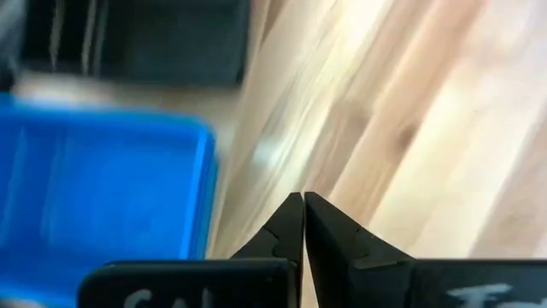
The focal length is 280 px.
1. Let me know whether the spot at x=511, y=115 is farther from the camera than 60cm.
no
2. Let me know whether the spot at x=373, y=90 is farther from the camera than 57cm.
no
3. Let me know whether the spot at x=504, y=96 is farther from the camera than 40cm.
no
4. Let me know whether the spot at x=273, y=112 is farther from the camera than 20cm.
yes
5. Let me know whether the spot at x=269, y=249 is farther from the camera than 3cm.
yes
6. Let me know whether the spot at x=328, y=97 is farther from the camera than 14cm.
yes
